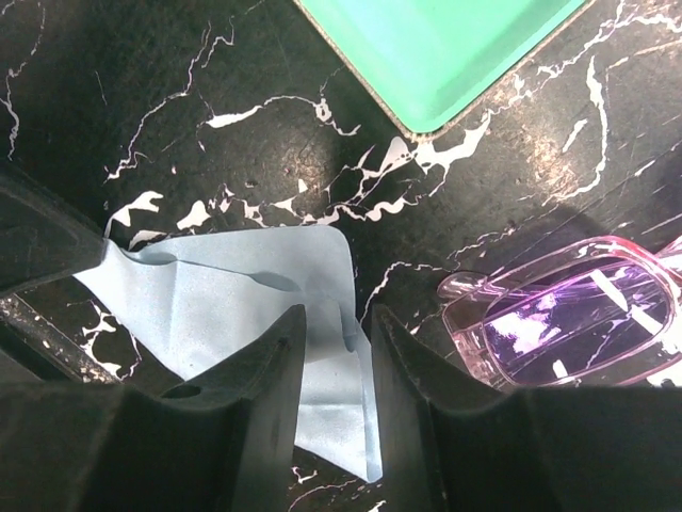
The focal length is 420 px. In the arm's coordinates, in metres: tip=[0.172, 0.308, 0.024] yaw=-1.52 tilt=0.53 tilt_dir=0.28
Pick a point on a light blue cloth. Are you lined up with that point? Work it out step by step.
Light blue cloth: pixel (197, 296)
Where the gripper would land: (339, 307)
Gap right in the picture ≈ -0.055 m
Gap up in the picture ≈ 0.002 m
Picture right, in the arm's axes = (cos(yaw), sin(yaw)) = (cos(-1.52), sin(-1.52)) = (0.051, -0.999)
Picture up, in the arm's axes = (-sin(yaw), cos(yaw)) = (0.999, 0.051)
Move = gap right * picture right + gap up * picture up = -0.055 * (0.051, -0.999) + 0.002 * (0.999, 0.051) = (-0.001, 0.055) m
New position = tip + move = (0.172, 0.308) + (-0.001, 0.055) = (0.171, 0.363) m
Distance to move = sqrt((-0.001)^2 + 0.055^2) = 0.055 m
Lined up (within 0.02 m)? 0.055 >= 0.02, so no
